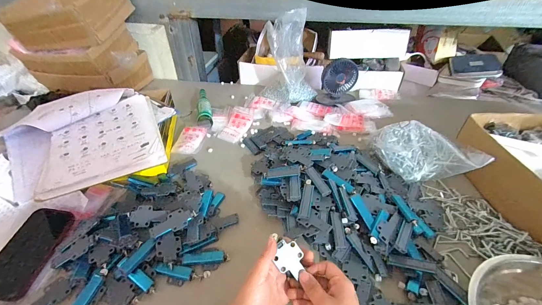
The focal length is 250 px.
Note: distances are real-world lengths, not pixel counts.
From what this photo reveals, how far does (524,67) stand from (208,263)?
175.1 cm

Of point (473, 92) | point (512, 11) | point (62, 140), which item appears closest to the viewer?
point (62, 140)

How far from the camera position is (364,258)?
18.14 inches

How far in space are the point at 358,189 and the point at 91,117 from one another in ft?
2.228

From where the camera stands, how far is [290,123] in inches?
32.36

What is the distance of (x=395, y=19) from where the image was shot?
88.7cm

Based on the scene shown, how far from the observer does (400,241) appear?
0.453 meters

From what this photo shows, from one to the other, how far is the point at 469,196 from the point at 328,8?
73.3cm

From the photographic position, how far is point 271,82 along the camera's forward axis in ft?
3.368

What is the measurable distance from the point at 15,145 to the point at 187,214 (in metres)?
0.447

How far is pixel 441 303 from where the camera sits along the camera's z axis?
0.399m

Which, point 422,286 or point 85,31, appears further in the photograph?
point 85,31

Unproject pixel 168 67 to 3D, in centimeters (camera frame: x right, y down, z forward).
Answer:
(-45.0, -37.1, 109.2)

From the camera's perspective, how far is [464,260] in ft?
1.535

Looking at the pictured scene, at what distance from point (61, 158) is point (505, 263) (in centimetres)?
82.0

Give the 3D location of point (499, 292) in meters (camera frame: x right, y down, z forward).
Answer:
(0.382, 0.234, 0.423)

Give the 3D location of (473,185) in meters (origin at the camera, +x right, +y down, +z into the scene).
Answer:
(0.478, 0.078, 0.598)

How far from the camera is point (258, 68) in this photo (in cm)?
100.3

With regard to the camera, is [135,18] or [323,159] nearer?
[323,159]

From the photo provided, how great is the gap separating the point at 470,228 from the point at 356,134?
36.3cm

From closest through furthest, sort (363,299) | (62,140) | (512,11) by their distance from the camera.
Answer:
(363,299)
(62,140)
(512,11)

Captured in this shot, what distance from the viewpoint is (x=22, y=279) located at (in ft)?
1.451

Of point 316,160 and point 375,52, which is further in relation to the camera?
point 375,52
